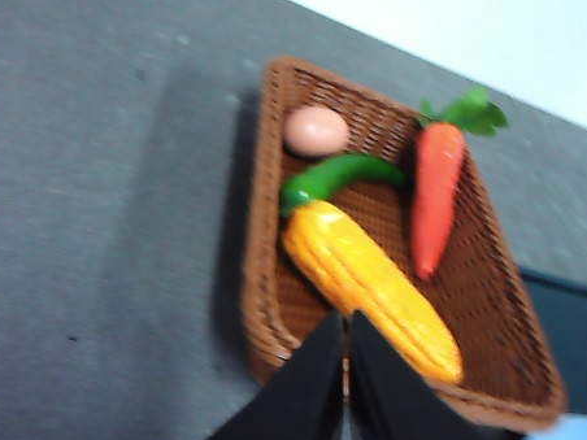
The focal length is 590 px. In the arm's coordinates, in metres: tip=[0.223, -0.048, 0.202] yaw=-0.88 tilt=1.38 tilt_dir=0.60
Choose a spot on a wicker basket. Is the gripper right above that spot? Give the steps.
Wicker basket: pixel (511, 388)
Going straight down, the gripper lands: below the picture
Error right in the picture ≈ 0.175 m
Error up in the picture ≈ 0.143 m
Picture right, in the arm's axes = (cos(yaw), sin(yaw)) = (cos(-0.88), sin(-0.88)) = (0.637, -0.771)
Picture up, in the arm's axes = (-sin(yaw), cos(yaw)) = (0.771, 0.637)
Move = error right * picture right + error up * picture up = 0.175 * (0.637, -0.771) + 0.143 * (0.771, 0.637) = (0.222, -0.044) m
Goal = tip + move = (0.223, -0.048) + (0.222, -0.044) = (0.445, -0.092) m
Length of the move = sqrt(0.222^2 + (-0.044)^2) = 0.226 m
Lined up (within 0.02 m)? 0.226 >= 0.02, so no
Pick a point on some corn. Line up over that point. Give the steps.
Corn: pixel (340, 258)
Going straight down, the gripper lands: below the picture
Error right in the picture ≈ 0.056 m
Error up in the picture ≈ 0.184 m
Picture right, in the arm's axes = (cos(yaw), sin(yaw)) = (cos(-0.88), sin(-0.88)) = (0.637, -0.771)
Picture up, in the arm's axes = (-sin(yaw), cos(yaw)) = (0.771, 0.637)
Move = error right * picture right + error up * picture up = 0.056 * (0.637, -0.771) + 0.184 * (0.771, 0.637) = (0.178, 0.074) m
Goal = tip + move = (0.223, -0.048) + (0.178, 0.074) = (0.401, 0.026) m
Length of the move = sqrt(0.178^2 + 0.074^2) = 0.193 m
Lined up already (within 0.02 m)? 0.193 >= 0.02, so no
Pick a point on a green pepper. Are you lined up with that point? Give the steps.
Green pepper: pixel (320, 181)
Going straight down, the gripper lands: below the picture
Error right in the picture ≈ 0.041 m
Error up in the picture ≈ 0.266 m
Picture right, in the arm's axes = (cos(yaw), sin(yaw)) = (cos(-0.88), sin(-0.88)) = (0.637, -0.771)
Picture up, in the arm's axes = (-sin(yaw), cos(yaw)) = (0.771, 0.637)
Move = error right * picture right + error up * picture up = 0.041 * (0.637, -0.771) + 0.266 * (0.771, 0.637) = (0.231, 0.138) m
Goal = tip + move = (0.223, -0.048) + (0.231, 0.138) = (0.454, 0.090) m
Length of the move = sqrt(0.231^2 + 0.138^2) = 0.269 m
Lined up (within 0.02 m)? 0.269 >= 0.02, so no
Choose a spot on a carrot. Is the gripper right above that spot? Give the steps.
Carrot: pixel (442, 144)
Going straight down, the gripper lands: below the picture
Error right in the picture ≈ 0.133 m
Error up in the picture ≈ 0.339 m
Picture right, in the arm's axes = (cos(yaw), sin(yaw)) = (cos(-0.88), sin(-0.88)) = (0.637, -0.771)
Picture up, in the arm's axes = (-sin(yaw), cos(yaw)) = (0.771, 0.637)
Move = error right * picture right + error up * picture up = 0.133 * (0.637, -0.771) + 0.339 * (0.771, 0.637) = (0.346, 0.113) m
Goal = tip + move = (0.223, -0.048) + (0.346, 0.113) = (0.569, 0.065) m
Length of the move = sqrt(0.346^2 + 0.113^2) = 0.364 m
Lined up (within 0.02 m)? 0.364 >= 0.02, so no
